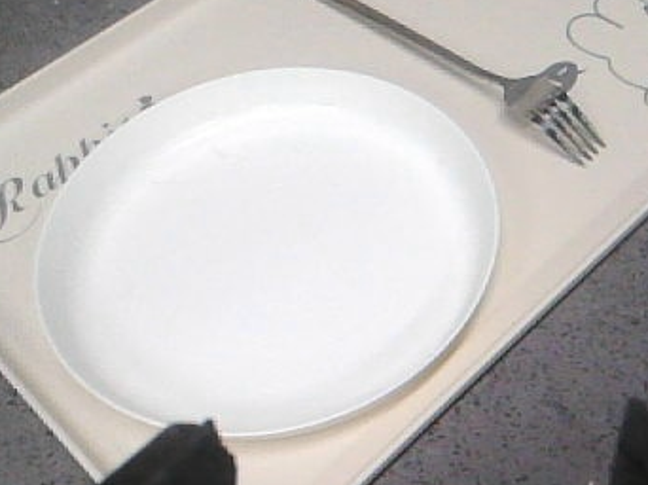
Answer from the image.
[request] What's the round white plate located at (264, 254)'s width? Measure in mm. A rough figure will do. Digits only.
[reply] 182
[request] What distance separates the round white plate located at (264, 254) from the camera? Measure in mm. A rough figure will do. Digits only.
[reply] 382
